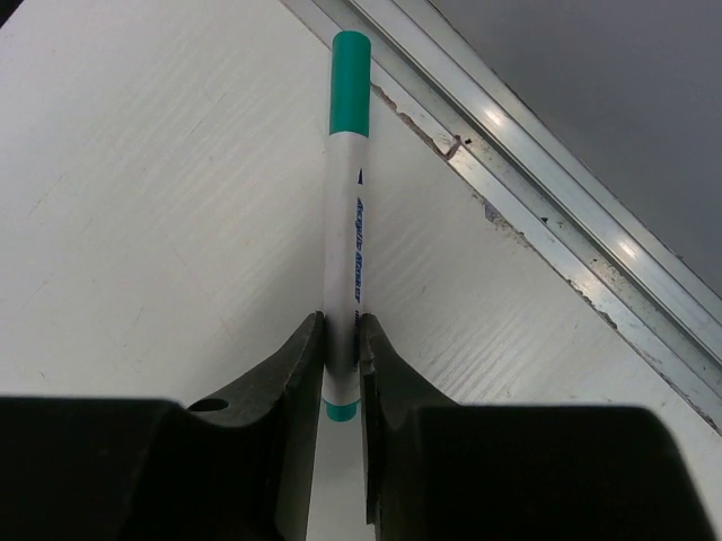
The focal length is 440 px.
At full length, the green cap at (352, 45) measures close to 29 millimetres.
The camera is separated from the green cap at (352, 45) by 130 millimetres.
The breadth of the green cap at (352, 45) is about 11 millimetres.
